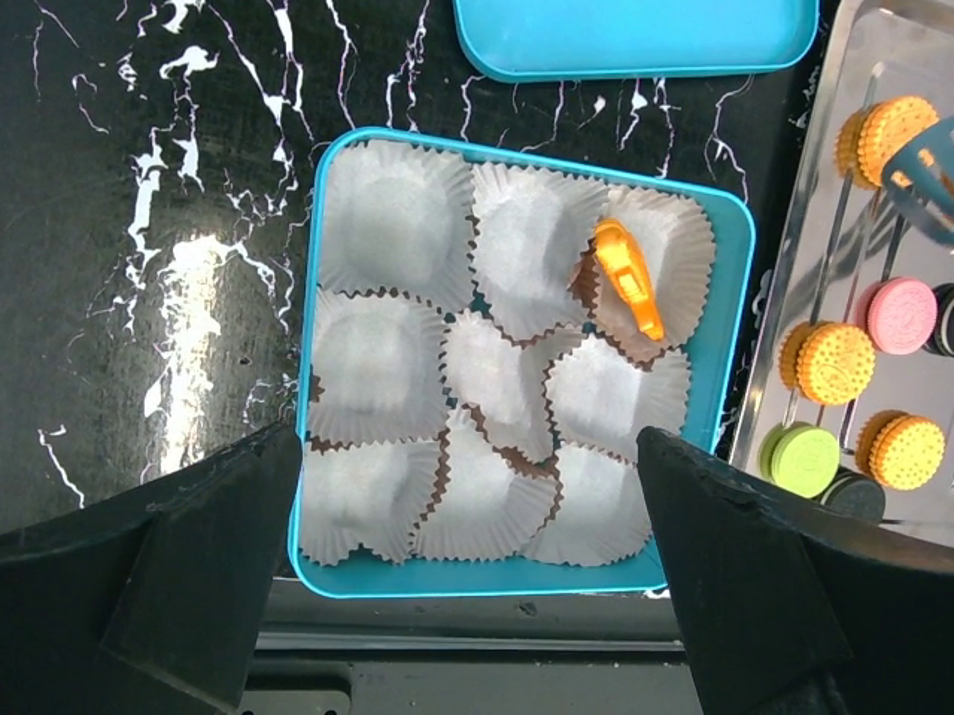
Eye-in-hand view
**Along the camera's left-right direction, which way would the round orange cookie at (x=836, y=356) have to move to get closer to the paper cup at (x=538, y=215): right or left?**
Left

**Approaching the round orange cookie to sweep it over to the paper cup: come at it from the left or right, in camera terms?**
Right

**If pixel rows were numbered from the bottom of the photo upward, which of the round orange cookie or the paper cup would sit on a higher-numbered row?**
The paper cup

**Plotting raw top-origin pixel (x, y) centers on a standard y-up chart, which point sits nearer the chart's top, the round orange cookie or the paper cup?**
The round orange cookie

